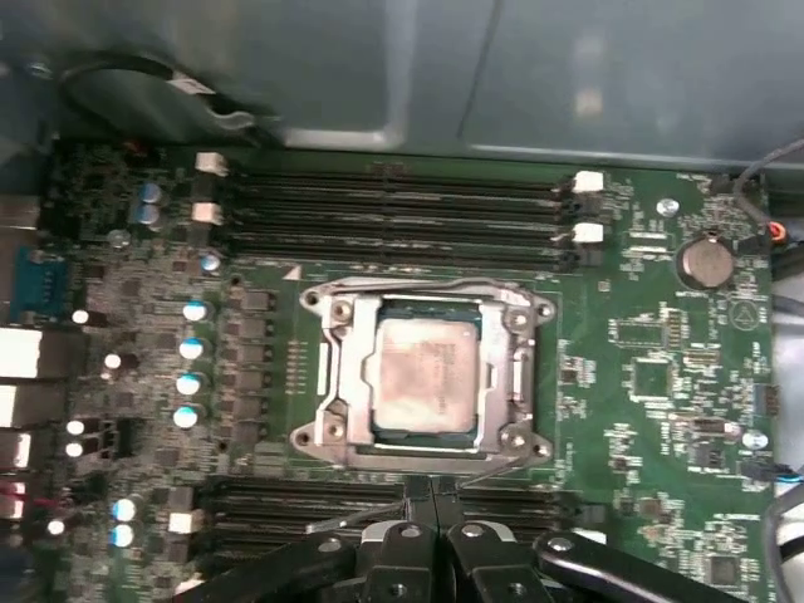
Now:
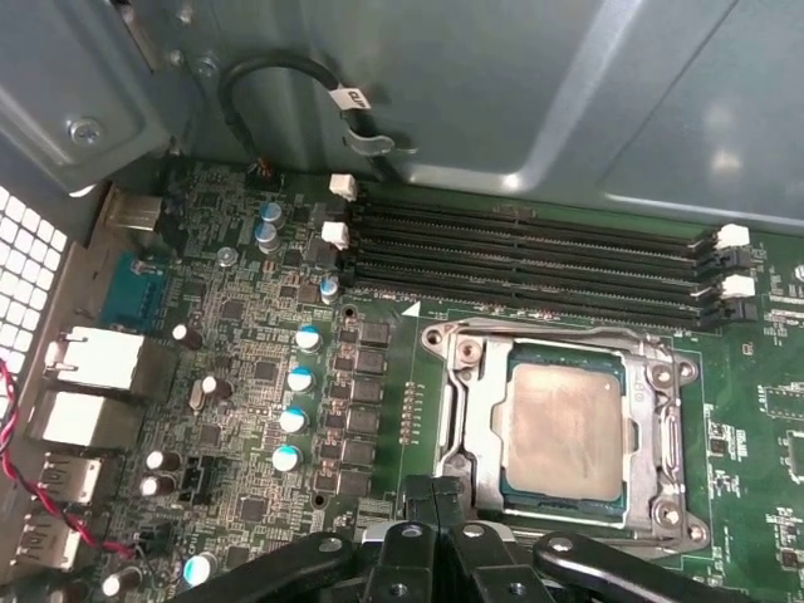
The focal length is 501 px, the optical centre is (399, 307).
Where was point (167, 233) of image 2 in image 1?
[54, 225]
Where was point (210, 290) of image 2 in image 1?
[108, 271]
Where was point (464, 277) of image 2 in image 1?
[339, 238]
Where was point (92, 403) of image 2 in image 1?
[7, 392]
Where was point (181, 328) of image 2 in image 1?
[81, 313]
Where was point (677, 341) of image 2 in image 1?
[539, 283]
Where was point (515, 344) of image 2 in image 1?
[385, 300]
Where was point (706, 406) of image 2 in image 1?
[561, 341]
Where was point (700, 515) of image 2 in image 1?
[546, 436]
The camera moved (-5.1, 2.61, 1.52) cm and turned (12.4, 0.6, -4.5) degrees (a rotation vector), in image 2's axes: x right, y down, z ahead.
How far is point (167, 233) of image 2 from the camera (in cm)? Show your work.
Same point in image 1: (54, 225)
Lens distortion: small
Without the rotation = (54, 225) rotated by (-12.4, -0.6, 4.5) degrees = (56, 307)
Parallax in x = 56 - 167 = -111 px
Pixels from centre = 56 - 399 = -343 px
Depth = (focal length * move right - pixels from centre * move ahead) / parallax = (501 * (-5.1) - (-343) * 1.52) / (-111) = (-2555.1 - (-521.36)) / (-111) = -2033.74 / (-111) = 18.3 cm
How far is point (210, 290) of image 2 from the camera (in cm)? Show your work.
Same point in image 1: (108, 271)
Lens distortion: small
Without the rotation = (108, 271) rotated by (-12.4, -0.6, 4.5) degrees = (100, 357)
Parallax in x = 100 - 210 = -110 px
Pixels from centre = 100 - 399 = -299 px
Depth = (focal length * move right - pixels from centre * move ahead) / parallax = (501 * (-5.1) - (-299) * 1.52) / (-110) = (-2555.1 - (-454.48)) / (-110) = -2100.62 / (-110) = 19.1 cm
